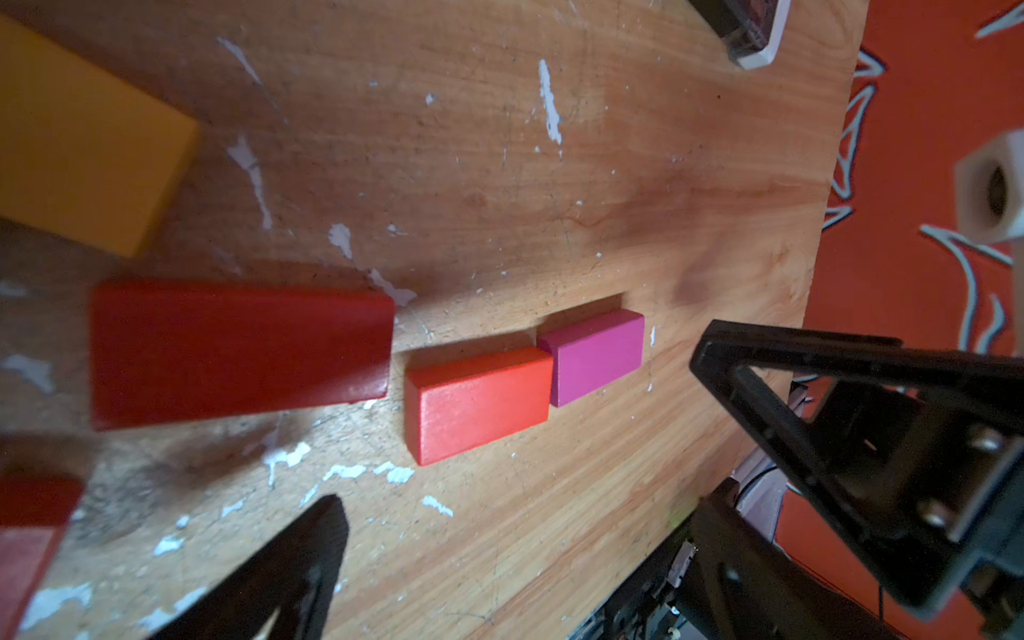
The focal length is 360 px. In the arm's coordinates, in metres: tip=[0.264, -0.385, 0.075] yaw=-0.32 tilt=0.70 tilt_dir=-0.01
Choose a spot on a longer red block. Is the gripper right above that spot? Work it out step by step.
Longer red block: at (200, 350)
Going straight down, the gripper lands at: (445, 437)
Error right in the picture ~ -0.057 m
Error up in the picture ~ 0.044 m
Picture right, in the arm's axes = (cos(yaw), sin(yaw)) = (cos(-0.32), sin(-0.32)) = (0.949, -0.315)
Picture up, in the arm's axes = (-sin(yaw), cos(yaw)) = (0.315, 0.949)
Move = error right * picture right + error up * picture up = -0.057 * (0.949, -0.315) + 0.044 * (0.315, 0.949) = (-0.040, 0.060) m
Goal = tip + move = (0.264, -0.385) + (-0.040, 0.060) = (0.224, -0.325) m
Distance to move = sqrt((-0.040)**2 + 0.060**2) = 0.072 m
Lined up (within 0.02 m)? 0.072 >= 0.02, so no
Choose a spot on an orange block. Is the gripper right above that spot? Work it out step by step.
Orange block: at (474, 401)
Going straight down, the gripper lands at: (445, 437)
Error right in the picture ~ 0.012 m
Error up in the picture ~ 0.009 m
Picture right, in the arm's axes = (cos(yaw), sin(yaw)) = (cos(-0.32), sin(-0.32)) = (0.949, -0.315)
Picture up, in the arm's axes = (-sin(yaw), cos(yaw)) = (0.315, 0.949)
Move = error right * picture right + error up * picture up = 0.012 * (0.949, -0.315) + 0.009 * (0.315, 0.949) = (0.014, 0.005) m
Goal = tip + move = (0.264, -0.385) + (0.014, 0.005) = (0.278, -0.380) m
Distance to move = sqrt(0.014**2 + 0.005**2) = 0.015 m
Lined up (within 0.02 m)? 0.015 < 0.02, so yes
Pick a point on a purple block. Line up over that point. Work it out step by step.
Purple block: at (595, 350)
Going straight down, the gripper lands at: (445, 437)
Error right in the picture ~ 0.075 m
Error up in the picture ~ 0.013 m
Picture right, in the arm's axes = (cos(yaw), sin(yaw)) = (cos(-0.32), sin(-0.32)) = (0.949, -0.315)
Picture up, in the arm's axes = (-sin(yaw), cos(yaw)) = (0.315, 0.949)
Move = error right * picture right + error up * picture up = 0.075 * (0.949, -0.315) + 0.013 * (0.315, 0.949) = (0.075, -0.011) m
Goal = tip + move = (0.264, -0.385) + (0.075, -0.011) = (0.339, -0.396) m
Distance to move = sqrt(0.075**2 + (-0.011)**2) = 0.076 m
Lined up to begin with (within 0.02 m)? 0.076 >= 0.02, so no
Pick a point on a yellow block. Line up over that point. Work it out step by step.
Yellow block: at (97, 148)
Going straight down, the gripper lands at: (445, 437)
Error right in the picture ~ -0.064 m
Error up in the picture ~ 0.083 m
Picture right, in the arm's axes = (cos(yaw), sin(yaw)) = (cos(-0.32), sin(-0.32)) = (0.949, -0.315)
Picture up, in the arm's axes = (-sin(yaw), cos(yaw)) = (0.315, 0.949)
Move = error right * picture right + error up * picture up = -0.064 * (0.949, -0.315) + 0.083 * (0.315, 0.949) = (-0.035, 0.099) m
Goal = tip + move = (0.264, -0.385) + (-0.035, 0.099) = (0.229, -0.286) m
Distance to move = sqrt((-0.035)**2 + 0.099**2) = 0.105 m
Lined up to begin with (within 0.02 m)? 0.105 >= 0.02, so no
